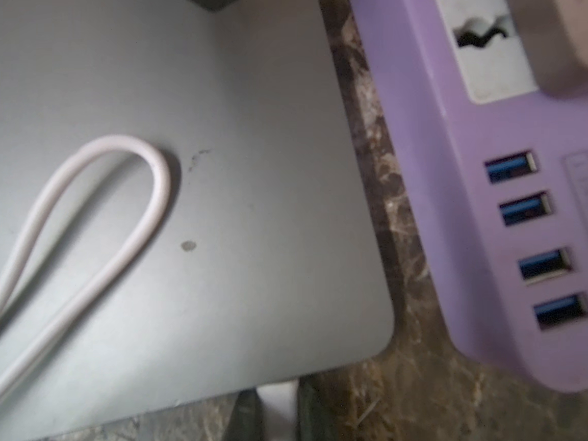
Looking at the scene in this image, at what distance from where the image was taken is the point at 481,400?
0.339 ft

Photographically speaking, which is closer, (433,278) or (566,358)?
(566,358)

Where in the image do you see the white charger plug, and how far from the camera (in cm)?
[275,434], 9.2 cm

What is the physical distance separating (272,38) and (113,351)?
0.092 m

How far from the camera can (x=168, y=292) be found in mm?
89

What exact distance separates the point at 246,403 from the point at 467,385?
6.5 centimetres

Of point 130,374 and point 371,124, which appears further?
point 371,124

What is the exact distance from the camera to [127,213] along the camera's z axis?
9.1 centimetres

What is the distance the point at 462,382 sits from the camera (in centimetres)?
10.4

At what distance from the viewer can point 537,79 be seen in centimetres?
8.3

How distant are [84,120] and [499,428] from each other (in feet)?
0.474

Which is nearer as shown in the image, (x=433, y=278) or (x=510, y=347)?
(x=510, y=347)

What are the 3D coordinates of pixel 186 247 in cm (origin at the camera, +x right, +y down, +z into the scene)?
(-2.9, 0.7, 9.1)

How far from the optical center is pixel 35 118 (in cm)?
9.3

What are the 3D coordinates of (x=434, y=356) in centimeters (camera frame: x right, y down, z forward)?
(4.1, 3.7, 10.4)

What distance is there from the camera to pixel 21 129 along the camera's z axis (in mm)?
93

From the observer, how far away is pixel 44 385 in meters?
0.085

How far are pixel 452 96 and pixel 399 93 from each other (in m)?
0.019
